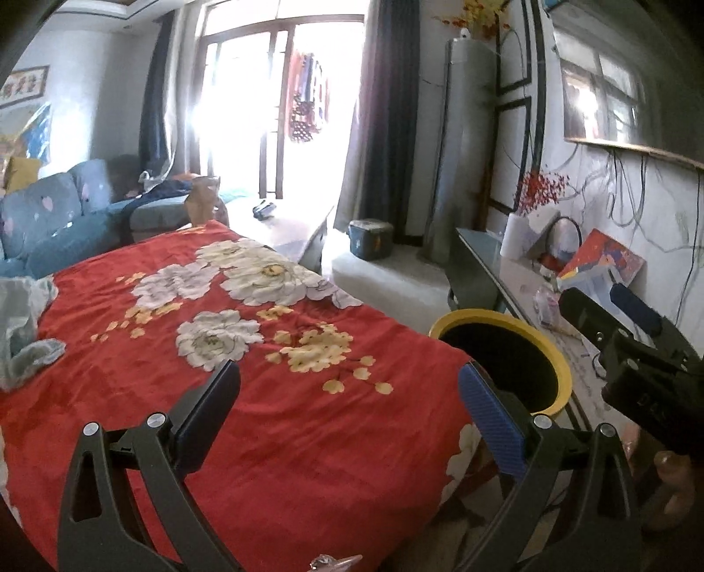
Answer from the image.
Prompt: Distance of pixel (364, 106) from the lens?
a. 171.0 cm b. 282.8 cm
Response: a. 171.0 cm

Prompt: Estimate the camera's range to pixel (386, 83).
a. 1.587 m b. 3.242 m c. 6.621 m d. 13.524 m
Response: a. 1.587 m

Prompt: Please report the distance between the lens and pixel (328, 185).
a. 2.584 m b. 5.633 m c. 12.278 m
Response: a. 2.584 m

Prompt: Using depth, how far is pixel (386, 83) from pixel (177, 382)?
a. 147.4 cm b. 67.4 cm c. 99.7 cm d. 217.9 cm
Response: d. 217.9 cm

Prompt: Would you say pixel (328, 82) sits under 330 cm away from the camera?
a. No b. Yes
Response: b. Yes

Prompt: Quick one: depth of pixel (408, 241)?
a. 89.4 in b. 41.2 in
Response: a. 89.4 in

